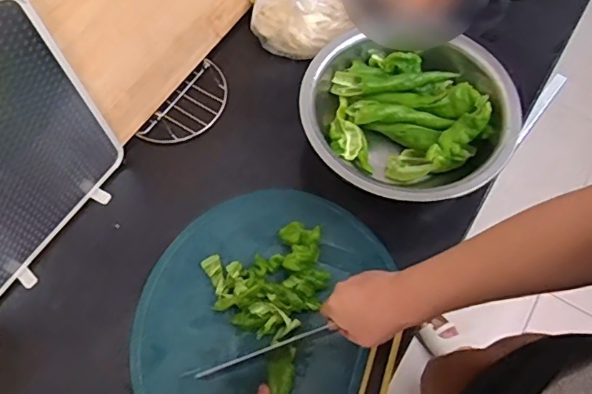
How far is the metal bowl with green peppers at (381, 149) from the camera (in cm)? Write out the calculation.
Edge pixels: (298, 117), (522, 117)
Real size ~ 32.4 cm
Size in pixels = 522 - 298 = 224 px
Focal length ~ 510 px
Distance = focal length * real size / size in pixels = 510 * 32.4 / 224 = 73.8 cm
